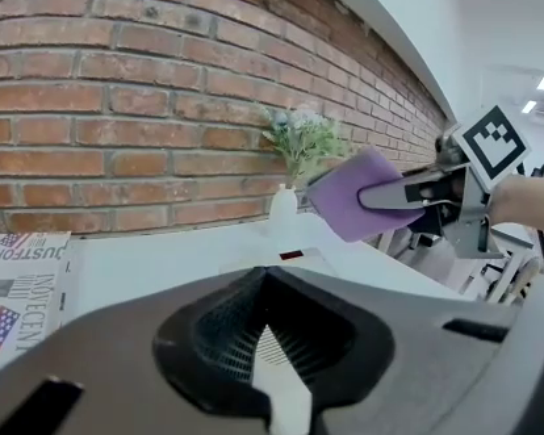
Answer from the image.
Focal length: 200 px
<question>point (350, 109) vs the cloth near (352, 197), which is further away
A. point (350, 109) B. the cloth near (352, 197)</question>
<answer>A</answer>
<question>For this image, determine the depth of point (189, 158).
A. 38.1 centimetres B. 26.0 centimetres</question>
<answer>A</answer>
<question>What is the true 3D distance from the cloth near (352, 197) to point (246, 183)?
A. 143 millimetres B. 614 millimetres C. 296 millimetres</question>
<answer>C</answer>
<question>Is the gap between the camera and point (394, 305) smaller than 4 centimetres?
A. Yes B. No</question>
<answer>B</answer>
